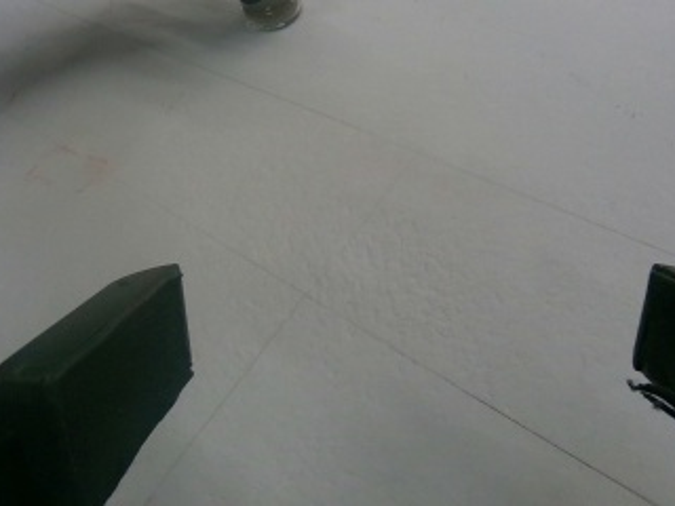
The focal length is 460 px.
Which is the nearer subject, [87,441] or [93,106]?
[87,441]

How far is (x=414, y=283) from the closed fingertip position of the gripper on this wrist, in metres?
0.086

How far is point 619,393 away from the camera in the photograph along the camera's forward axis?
0.525 ft

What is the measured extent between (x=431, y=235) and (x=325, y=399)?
8.5 centimetres

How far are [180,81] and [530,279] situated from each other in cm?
24.1

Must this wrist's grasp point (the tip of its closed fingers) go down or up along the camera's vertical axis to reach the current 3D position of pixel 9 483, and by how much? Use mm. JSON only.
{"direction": "down", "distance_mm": 22}

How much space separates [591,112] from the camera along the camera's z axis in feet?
0.742

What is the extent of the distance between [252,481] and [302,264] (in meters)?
0.090

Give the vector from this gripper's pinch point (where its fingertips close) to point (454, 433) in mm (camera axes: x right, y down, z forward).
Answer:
(26, 59, 53)

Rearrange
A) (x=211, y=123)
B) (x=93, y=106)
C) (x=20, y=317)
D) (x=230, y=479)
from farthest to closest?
(x=93, y=106) > (x=211, y=123) > (x=20, y=317) > (x=230, y=479)

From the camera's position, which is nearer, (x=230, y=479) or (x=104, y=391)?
(x=104, y=391)

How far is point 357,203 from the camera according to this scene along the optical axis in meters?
0.222

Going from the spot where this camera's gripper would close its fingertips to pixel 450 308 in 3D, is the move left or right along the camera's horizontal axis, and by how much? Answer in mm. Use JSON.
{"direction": "right", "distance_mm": 30}

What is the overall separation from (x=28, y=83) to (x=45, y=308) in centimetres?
18.5

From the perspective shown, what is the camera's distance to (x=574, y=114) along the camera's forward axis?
227mm

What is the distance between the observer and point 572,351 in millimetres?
171

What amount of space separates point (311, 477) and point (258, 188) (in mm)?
138

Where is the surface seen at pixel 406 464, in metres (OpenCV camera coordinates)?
(0.025, 0.076, 0.162)

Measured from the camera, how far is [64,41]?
1.120 ft

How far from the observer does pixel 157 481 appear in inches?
6.90

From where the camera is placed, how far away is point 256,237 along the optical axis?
223 millimetres

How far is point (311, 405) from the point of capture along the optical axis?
7.04 inches

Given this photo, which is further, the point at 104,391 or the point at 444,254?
the point at 444,254

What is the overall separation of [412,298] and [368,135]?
3.82 inches

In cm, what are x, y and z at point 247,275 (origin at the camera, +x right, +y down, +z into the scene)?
(-4.1, 1.0, 21.3)

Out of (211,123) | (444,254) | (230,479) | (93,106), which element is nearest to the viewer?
(230,479)

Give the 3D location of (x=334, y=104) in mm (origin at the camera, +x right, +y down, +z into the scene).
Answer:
(-1, -84, 260)
